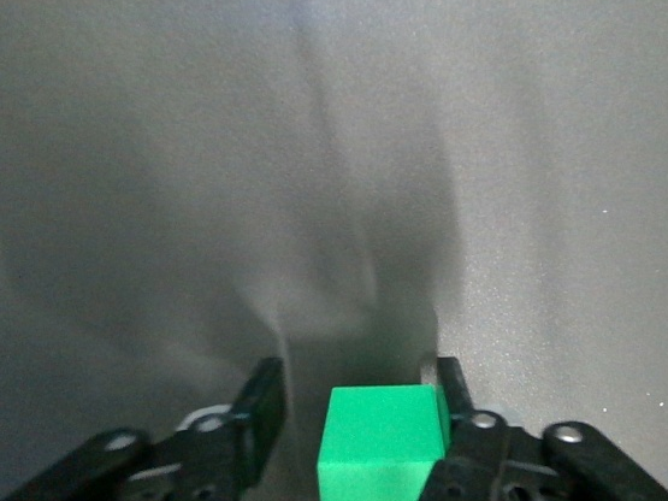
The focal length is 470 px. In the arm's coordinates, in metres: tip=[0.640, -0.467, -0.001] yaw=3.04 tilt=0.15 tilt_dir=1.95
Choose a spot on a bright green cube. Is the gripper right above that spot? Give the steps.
Bright green cube: at (383, 442)
Spot straight below the gripper: (359, 402)
Error right in the image ~ 0.006 m
Error up in the image ~ 0.011 m (as if seen from straight overhead; perspective puts the point's pixel below the landing spot)
Image right, in the arm's axes = (cos(yaw), sin(yaw)) = (cos(3.04), sin(3.04)) = (-0.995, 0.101)
Image up, in the arm's axes = (-sin(yaw), cos(yaw)) = (-0.101, -0.995)
Move = error right * image right + error up * image up = 0.006 * (-0.995, 0.101) + 0.011 * (-0.101, -0.995) = (-0.007, -0.010) m
New position = tip + move = (0.640, -0.467) + (-0.007, -0.010) = (0.633, -0.477) m
Length of the move = sqrt((-0.007)**2 + (-0.010)**2) = 0.012 m
Lined up (within 0.02 m)? 0.012 < 0.02, so yes
